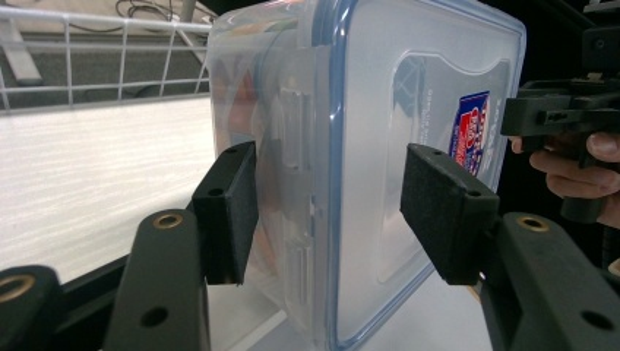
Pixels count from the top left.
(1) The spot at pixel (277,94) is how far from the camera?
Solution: 104 millimeters.
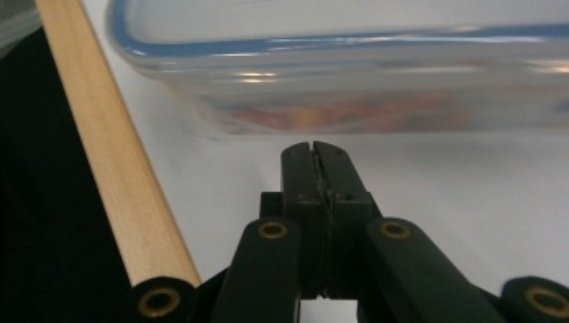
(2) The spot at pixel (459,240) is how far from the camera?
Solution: 143 millimeters.
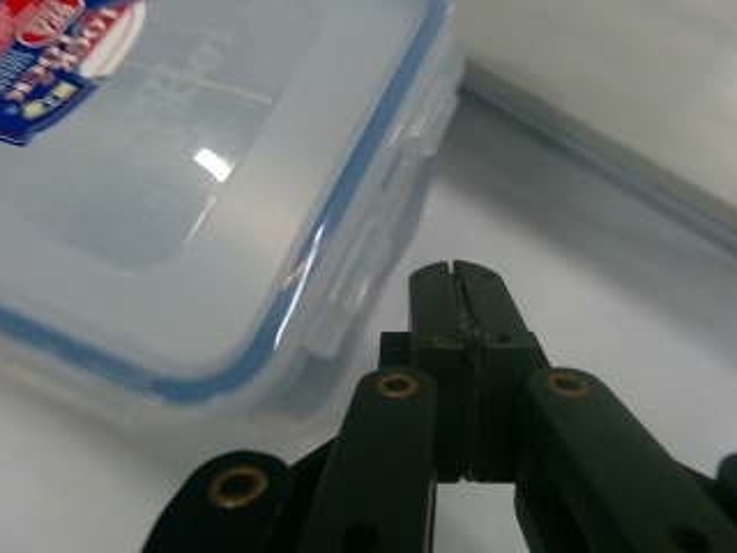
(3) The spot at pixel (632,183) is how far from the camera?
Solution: 178 millimeters.
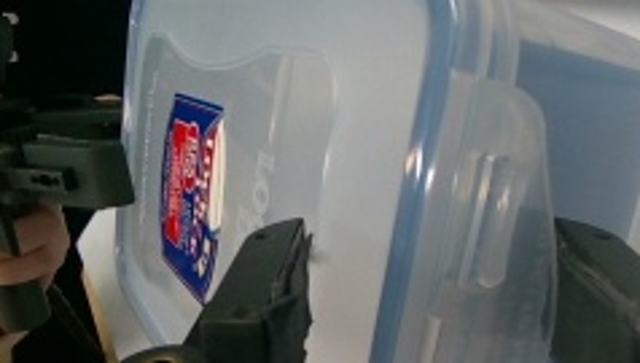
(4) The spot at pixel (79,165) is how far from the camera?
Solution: 217 millimeters.
